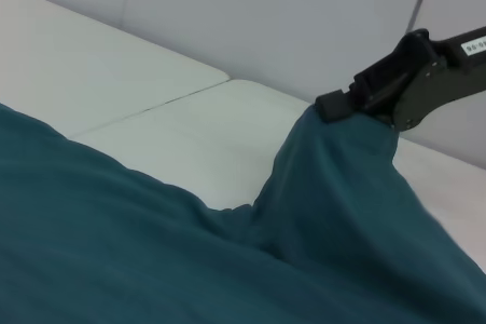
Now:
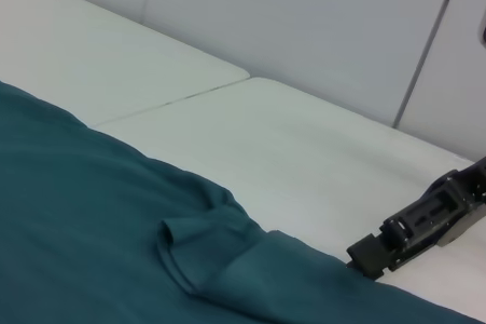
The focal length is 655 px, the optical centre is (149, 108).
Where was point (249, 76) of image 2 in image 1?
[229, 78]
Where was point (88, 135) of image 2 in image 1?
[67, 147]
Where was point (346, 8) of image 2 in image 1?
[322, 8]
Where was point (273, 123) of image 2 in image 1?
[253, 126]
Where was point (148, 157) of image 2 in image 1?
[127, 167]
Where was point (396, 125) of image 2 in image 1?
hidden
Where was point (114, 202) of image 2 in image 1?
[93, 215]
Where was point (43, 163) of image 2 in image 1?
[21, 177]
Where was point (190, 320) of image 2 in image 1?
out of view
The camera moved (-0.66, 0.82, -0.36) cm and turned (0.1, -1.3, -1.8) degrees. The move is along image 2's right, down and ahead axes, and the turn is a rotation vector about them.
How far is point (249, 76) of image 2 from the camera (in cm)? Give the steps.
In image 1: (229, 78)
Lens distortion: small
Corrected for the turn = (229, 78) rotated by (-0.1, 1.3, 1.8) degrees = (245, 82)
Parallax in y = 82 - 76 = 6 px, too small to triangulate
Estimated depth ≈ 86.9 cm
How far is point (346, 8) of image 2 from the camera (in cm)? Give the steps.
In image 1: (322, 8)
Lens distortion: small
Corrected for the turn = (322, 8) rotated by (-0.1, 1.3, 1.8) degrees = (341, 14)
Parallax in y = 14 - 8 = 6 px, too small to triangulate
Estimated depth ≈ 82.2 cm
